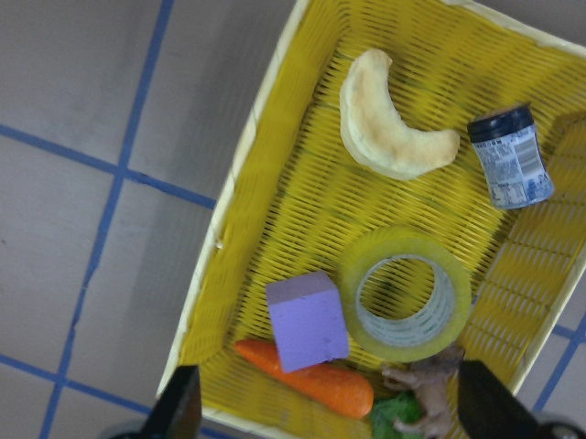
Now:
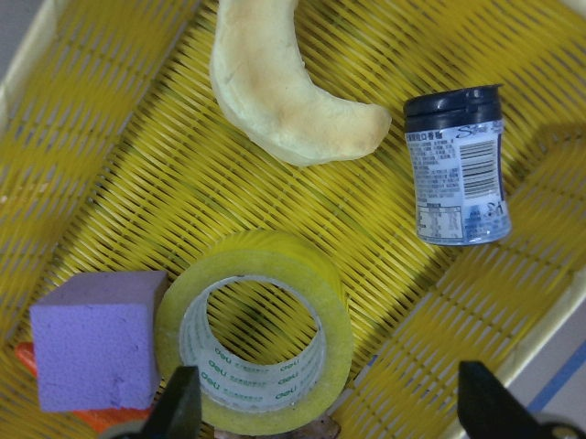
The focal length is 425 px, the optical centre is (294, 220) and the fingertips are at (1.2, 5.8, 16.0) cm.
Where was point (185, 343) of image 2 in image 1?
[359, 311]
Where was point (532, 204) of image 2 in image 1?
[562, 168]
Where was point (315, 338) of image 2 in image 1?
[434, 291]
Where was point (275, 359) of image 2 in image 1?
[406, 314]
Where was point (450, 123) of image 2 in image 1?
[504, 133]
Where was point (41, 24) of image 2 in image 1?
[249, 134]
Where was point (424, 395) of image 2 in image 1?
[520, 309]
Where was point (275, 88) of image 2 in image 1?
[387, 136]
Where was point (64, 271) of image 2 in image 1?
[254, 286]
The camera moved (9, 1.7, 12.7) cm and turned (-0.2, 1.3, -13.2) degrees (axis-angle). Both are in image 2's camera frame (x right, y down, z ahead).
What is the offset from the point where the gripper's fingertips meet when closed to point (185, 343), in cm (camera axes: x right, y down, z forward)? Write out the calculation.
In image 1: (359, 311)
Lens distortion: small
Corrected for the turn = (359, 311) rotated by (0.2, -1.3, 13.2) degrees = (327, 321)
Parallax in x = 327 - 185 = 142 px
Pixels from centre = 327 - 294 = 33 px
Depth = (focal length * move right - pixels from centre * move ahead) / parallax = (425 * 9 - 33 * 12.7) / 142 = (3825 - 419.1) / 142 = 3405.9 / 142 = 24.0 cm
Right of the camera = (x - centre x) * depth / focal length = (185 - 294) * 24.0 / 425 = -6.2 cm
Down from the camera = (y - centre y) * depth / focal length = (343 - 220) * 24.0 / 425 = 6.9 cm
Offset = (right, down, depth) - fingertips = (-6.2, 6.9, 24.0) - (1.2, 5.8, 16.0) = (-7.4, 1.1, 8.0) cm
Is that point where the fingertips would close? no
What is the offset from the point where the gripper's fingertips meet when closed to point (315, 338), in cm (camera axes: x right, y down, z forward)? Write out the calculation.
In image 1: (434, 291)
Lens distortion: small
Corrected for the turn = (434, 291) rotated by (0.2, -1.3, 13.2) degrees = (404, 318)
Parallax in x = 404 - 315 = 89 px
Pixels from centre = 404 - 294 = 110 px
Depth = (focal length * move right - pixels from centre * move ahead) / parallax = (425 * 9 - 110 * 12.7) / 89 = (3825 - 1397) / 89 = 2428 / 89 = 27.3 cm
Right of the camera = (x - centre x) * depth / focal length = (315 - 294) * 27.3 / 425 = 1.3 cm
Down from the camera = (y - centre y) * depth / focal length = (338 - 220) * 27.3 / 425 = 7.6 cm
Offset = (right, down, depth) - fingertips = (1.3, 7.6, 27.3) - (1.2, 5.8, 16.0) = (0.1, 1.8, 11.3) cm
Is that point where the fingertips would close? no
